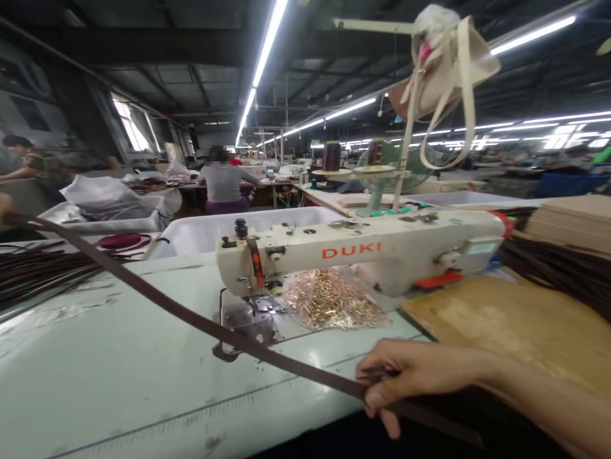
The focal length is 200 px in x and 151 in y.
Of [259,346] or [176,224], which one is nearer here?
[259,346]

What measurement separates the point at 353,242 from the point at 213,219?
1102mm

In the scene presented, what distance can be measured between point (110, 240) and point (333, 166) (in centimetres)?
94.7

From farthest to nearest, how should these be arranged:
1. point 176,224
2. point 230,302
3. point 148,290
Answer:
point 176,224, point 230,302, point 148,290

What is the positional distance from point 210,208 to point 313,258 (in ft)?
5.803

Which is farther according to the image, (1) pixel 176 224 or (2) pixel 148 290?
(1) pixel 176 224

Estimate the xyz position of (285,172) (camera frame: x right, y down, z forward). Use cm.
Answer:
(-35.1, -130.9, 336.5)

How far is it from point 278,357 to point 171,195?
205.5cm

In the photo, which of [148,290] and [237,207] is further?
[237,207]

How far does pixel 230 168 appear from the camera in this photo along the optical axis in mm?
1522

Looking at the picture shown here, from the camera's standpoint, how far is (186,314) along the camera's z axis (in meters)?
0.211

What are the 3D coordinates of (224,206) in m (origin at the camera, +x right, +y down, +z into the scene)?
(-0.775, -0.293, 1.823)

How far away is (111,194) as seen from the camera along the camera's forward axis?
129.2 centimetres

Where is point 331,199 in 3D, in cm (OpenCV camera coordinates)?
(19.1, -29.4, 149.2)

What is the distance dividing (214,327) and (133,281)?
11.9 cm

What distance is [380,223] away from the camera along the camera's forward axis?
36.8 cm

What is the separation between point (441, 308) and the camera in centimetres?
39.5

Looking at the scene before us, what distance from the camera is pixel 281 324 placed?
1.184ft

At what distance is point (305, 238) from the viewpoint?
29.9cm

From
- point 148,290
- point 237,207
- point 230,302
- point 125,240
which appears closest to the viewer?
point 148,290

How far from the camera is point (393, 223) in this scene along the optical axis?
0.368 metres

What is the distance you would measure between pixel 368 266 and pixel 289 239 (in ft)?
0.858

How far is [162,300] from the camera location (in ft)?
0.696
